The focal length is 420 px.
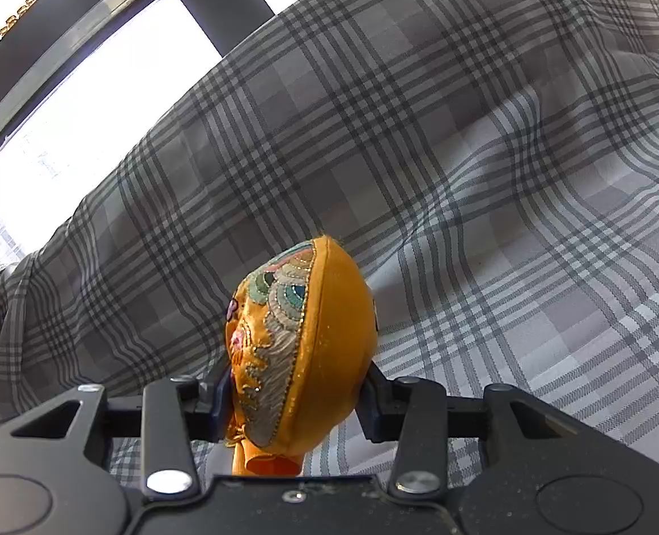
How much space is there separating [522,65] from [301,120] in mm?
175

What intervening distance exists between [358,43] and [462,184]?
0.131 meters

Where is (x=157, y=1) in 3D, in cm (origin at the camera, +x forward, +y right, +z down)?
(44.9, -22.3, -35.5)

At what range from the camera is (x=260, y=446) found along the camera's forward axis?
4.31 inches

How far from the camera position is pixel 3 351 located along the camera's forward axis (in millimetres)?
360

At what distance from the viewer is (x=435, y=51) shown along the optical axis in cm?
27.6

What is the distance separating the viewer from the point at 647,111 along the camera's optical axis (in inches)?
10.09

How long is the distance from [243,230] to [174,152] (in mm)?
90

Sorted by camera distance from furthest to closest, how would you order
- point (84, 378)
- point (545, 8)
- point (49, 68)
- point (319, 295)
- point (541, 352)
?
point (49, 68), point (84, 378), point (545, 8), point (541, 352), point (319, 295)

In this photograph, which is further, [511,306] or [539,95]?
[539,95]

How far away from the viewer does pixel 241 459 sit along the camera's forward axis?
116 millimetres

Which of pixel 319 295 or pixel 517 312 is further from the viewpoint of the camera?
pixel 517 312

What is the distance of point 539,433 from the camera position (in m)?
0.075

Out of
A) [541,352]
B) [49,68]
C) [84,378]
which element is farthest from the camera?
[49,68]

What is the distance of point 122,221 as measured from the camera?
33.8 cm

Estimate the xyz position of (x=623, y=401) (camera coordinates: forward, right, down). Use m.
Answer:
(0.140, 0.125, 0.056)

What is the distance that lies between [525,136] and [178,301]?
0.306 metres

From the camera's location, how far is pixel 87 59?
1.557 feet

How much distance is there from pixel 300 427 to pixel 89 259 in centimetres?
34.2

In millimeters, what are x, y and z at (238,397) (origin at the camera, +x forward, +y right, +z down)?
(105, -23, 34)

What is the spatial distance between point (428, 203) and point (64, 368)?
402 mm

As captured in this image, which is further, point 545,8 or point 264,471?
point 545,8

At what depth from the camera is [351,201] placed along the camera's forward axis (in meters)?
0.310
